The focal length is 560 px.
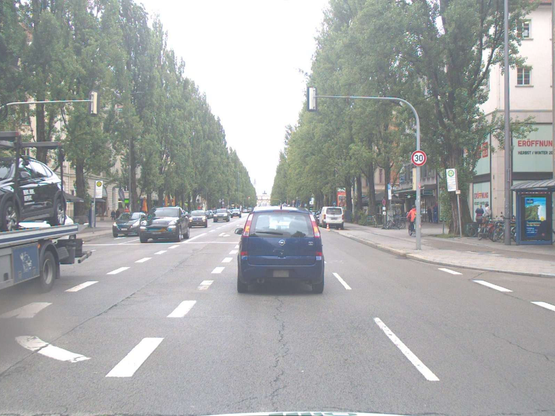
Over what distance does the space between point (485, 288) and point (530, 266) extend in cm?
510

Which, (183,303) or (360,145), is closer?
(183,303)

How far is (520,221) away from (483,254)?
5912 mm

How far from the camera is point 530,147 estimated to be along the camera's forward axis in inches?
1665

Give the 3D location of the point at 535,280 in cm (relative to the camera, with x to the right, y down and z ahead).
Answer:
(600, 161, 1298)

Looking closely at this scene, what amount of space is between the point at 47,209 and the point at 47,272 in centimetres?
161

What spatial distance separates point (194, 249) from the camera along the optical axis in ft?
71.6

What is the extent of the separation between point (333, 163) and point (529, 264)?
45.6 metres

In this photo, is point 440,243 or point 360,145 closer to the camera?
point 440,243

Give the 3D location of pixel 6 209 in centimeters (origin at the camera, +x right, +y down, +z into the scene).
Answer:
(-435, 3, 903)

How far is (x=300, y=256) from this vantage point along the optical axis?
9.97 metres

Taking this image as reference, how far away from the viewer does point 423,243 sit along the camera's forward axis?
1009 inches

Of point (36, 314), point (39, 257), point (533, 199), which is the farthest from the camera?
point (533, 199)

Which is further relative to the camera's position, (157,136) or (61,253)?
(157,136)

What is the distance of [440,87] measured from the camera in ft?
100

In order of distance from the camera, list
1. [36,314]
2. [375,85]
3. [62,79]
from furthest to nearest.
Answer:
[62,79] → [375,85] → [36,314]

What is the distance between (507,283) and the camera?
12.4 meters

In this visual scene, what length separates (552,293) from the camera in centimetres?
1097

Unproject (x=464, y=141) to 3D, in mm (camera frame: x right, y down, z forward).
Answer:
(9762, -3324, 29153)

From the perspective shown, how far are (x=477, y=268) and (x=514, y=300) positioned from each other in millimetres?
5600

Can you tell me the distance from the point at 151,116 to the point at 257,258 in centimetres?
6426

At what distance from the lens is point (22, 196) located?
34.7 ft

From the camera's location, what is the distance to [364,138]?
48.9 meters
